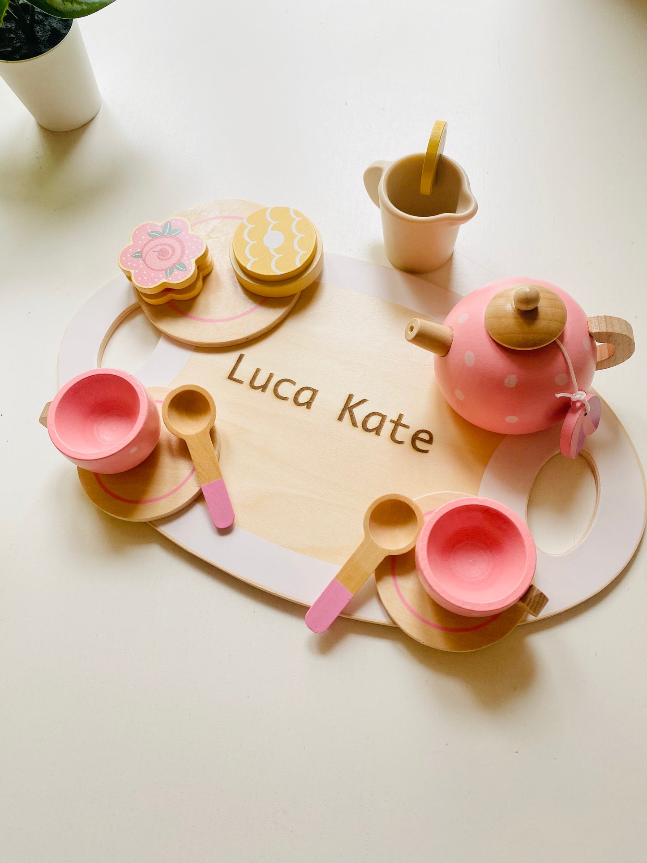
Query: Is the flower-shaped wooden cookie near [164, 256] farther from the camera than the pink wooden teapot? Return a boolean.
Result: true
Query: What distance separates the wooden saucer near [220, 288] from the pink wooden teapot near [524, 358]?
Result: about 23.0 cm
Query: Which one is more in the foreground, the point at [613, 736] or the point at [588, 193]?
Result: the point at [613, 736]
Query: How much distance separates the camera from the pink wooden cup near [475, 556]?
Result: about 51.3 cm
Query: So is the wooden saucer near [220, 288] further from the camera than 30 cm, would you say? Return a boolean.
Result: true
